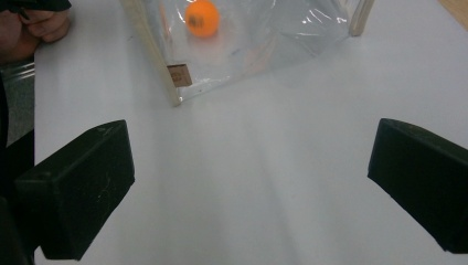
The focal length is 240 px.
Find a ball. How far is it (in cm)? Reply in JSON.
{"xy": [202, 18], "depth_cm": 28.0}
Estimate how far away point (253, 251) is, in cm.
20.9
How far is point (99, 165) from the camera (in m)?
0.069
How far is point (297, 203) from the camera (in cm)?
22.0
